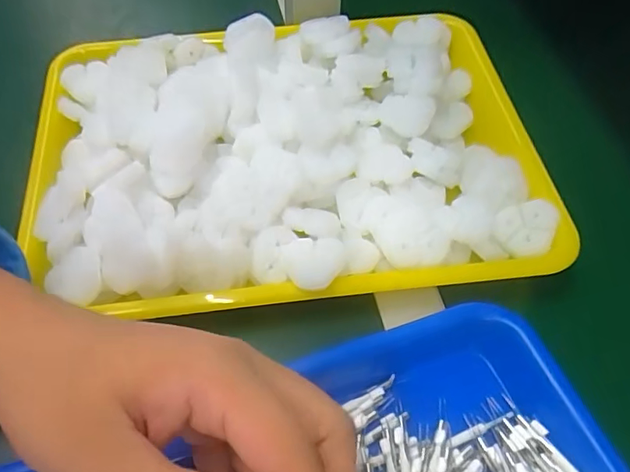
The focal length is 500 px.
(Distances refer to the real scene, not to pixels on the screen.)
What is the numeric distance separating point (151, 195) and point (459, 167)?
198mm

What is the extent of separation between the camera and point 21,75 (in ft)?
1.987

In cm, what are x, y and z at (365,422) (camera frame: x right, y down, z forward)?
(2.6, 9.8, 25.2)

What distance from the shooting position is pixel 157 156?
0.323 m

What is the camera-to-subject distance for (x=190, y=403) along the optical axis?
0.506 ft

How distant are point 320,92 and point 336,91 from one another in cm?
2.1

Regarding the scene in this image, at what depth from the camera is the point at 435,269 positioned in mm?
290

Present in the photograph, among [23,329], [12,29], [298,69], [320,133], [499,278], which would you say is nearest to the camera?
[23,329]

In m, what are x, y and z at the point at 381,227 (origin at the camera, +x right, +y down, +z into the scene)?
(0.040, -0.004, 0.305)

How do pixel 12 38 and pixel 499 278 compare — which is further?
pixel 12 38

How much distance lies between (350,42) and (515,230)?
17.6cm

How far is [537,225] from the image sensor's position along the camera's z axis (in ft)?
1.015

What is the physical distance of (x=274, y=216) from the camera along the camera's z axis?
302 mm

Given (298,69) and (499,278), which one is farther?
(298,69)

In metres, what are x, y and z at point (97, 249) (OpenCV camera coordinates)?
(-0.126, 0.008, 0.282)

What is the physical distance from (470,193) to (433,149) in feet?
0.127

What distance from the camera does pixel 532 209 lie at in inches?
12.35

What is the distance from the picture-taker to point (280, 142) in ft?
1.022

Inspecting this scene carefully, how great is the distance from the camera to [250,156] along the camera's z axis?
12.35 inches

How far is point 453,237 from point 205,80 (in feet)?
0.684

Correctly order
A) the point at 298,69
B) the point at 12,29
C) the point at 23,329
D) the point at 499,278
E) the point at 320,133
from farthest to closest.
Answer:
the point at 12,29 > the point at 298,69 > the point at 320,133 > the point at 499,278 > the point at 23,329

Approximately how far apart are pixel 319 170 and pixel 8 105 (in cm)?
51.6

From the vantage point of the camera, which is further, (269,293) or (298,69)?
(298,69)
